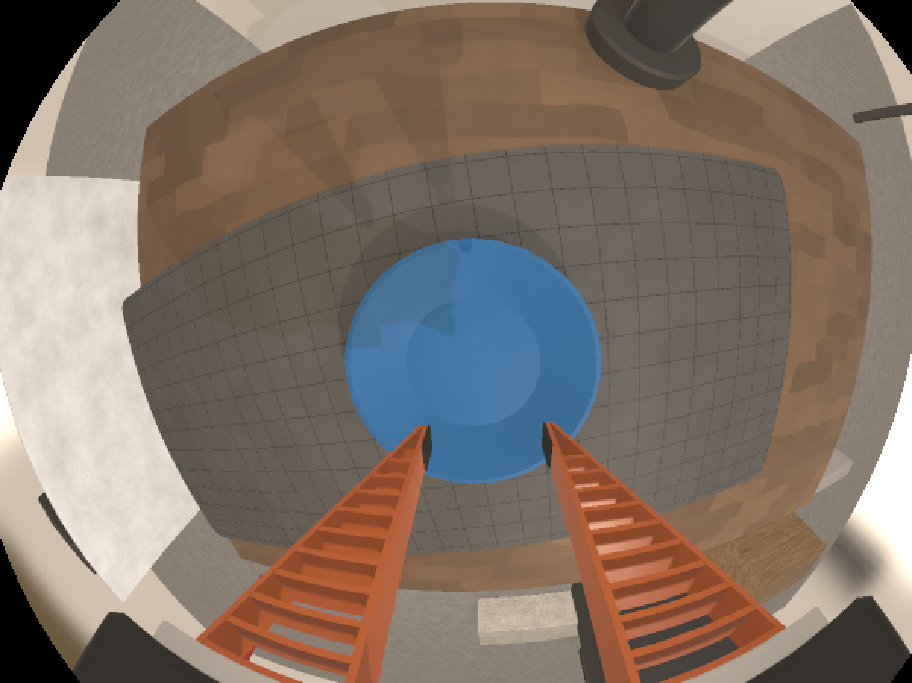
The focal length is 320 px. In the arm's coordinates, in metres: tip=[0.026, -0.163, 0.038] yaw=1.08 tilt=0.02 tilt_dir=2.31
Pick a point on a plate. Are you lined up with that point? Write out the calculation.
Plate: at (474, 357)
Going straight down, the gripper lands at: (484, 362)
Error right in the picture ≈ -0.006 m
Error up in the picture ≈ 0.003 m
Picture right, in the arm's axes = (cos(yaw), sin(yaw)) = (cos(1.08), sin(1.08)) = (0.471, 0.882)
Picture up, in the arm's axes = (-sin(yaw), cos(yaw)) = (-0.882, 0.471)
Move = error right × picture right + error up × picture up = -0.006 × (0.471, 0.882) + 0.003 × (-0.882, 0.471) = (-0.005, -0.004) m
New position = tip + move = (0.026, -0.163) + (-0.005, -0.004) = (0.021, -0.167) m
Distance to move = √((-0.005)² + (-0.004)²) = 0.006 m
Lined up (within 0.02 m)? 0.006 < 0.02, so yes
